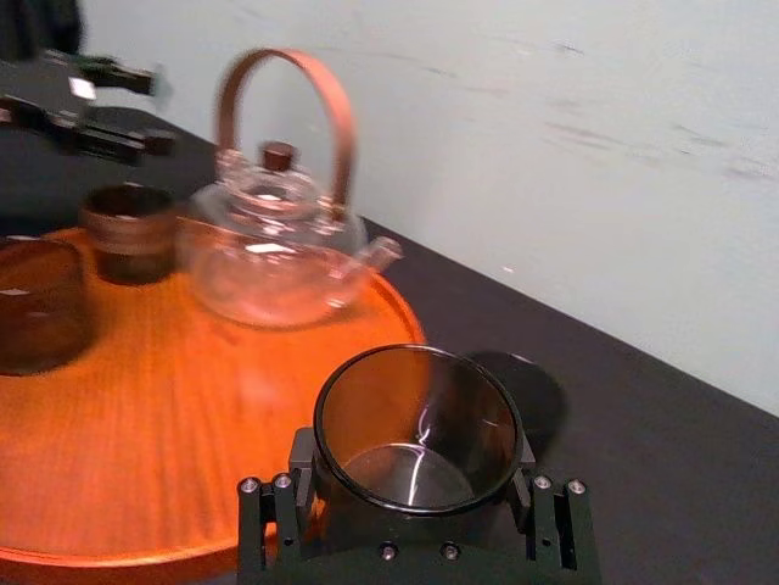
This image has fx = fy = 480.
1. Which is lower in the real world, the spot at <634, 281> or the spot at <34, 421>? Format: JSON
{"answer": "spot at <34, 421>"}
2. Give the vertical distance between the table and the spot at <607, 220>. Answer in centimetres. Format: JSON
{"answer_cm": 9.5}
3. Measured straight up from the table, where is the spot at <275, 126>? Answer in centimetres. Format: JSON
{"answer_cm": 5.8}
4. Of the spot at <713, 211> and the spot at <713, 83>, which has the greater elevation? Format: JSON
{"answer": "spot at <713, 83>"}
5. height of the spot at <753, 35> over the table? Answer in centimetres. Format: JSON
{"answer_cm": 24.9}
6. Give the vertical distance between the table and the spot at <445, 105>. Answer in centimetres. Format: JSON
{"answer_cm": 14.7}
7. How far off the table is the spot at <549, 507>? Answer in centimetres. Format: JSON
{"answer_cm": 11.5}
